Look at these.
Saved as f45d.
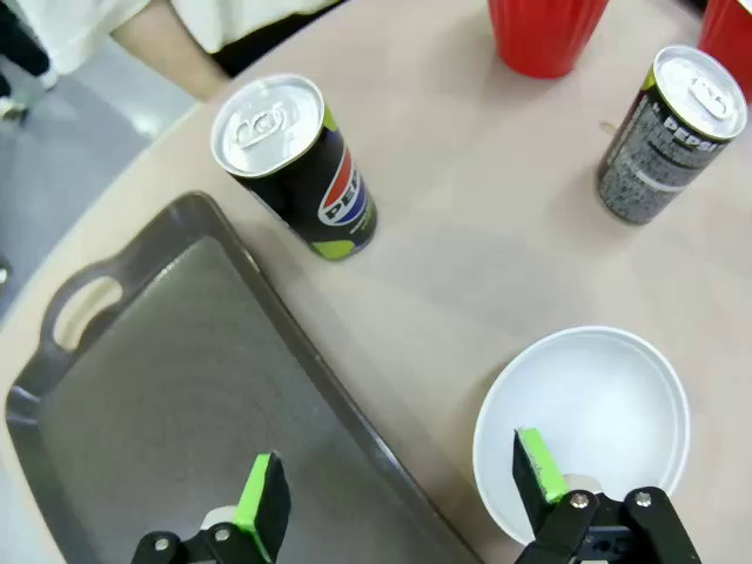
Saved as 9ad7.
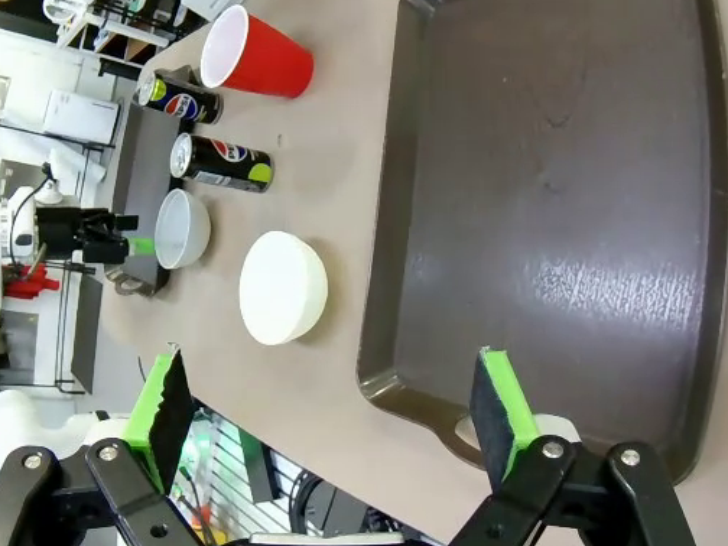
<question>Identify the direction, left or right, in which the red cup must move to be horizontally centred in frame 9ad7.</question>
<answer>right</answer>
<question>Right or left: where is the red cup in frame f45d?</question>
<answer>right</answer>
